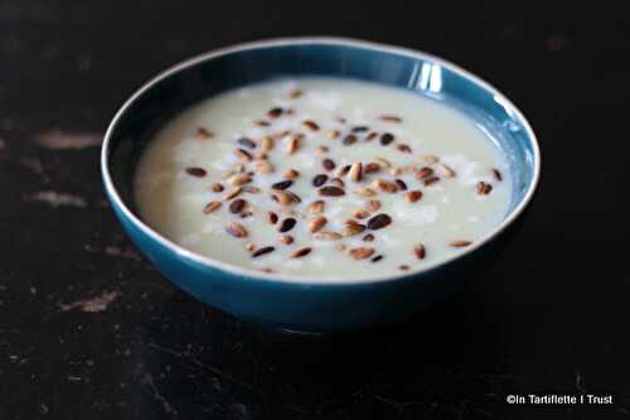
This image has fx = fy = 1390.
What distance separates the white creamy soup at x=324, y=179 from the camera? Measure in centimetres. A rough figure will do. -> roughly 52 centimetres
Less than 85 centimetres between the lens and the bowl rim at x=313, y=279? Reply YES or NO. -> YES
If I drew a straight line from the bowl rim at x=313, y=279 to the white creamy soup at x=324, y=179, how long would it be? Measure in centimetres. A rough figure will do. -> roughly 8 centimetres
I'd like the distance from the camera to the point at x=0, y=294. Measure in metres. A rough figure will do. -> roughly 0.52 metres
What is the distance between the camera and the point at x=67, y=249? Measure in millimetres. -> roughly 544 millimetres
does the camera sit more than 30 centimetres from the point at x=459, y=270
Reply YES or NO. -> YES
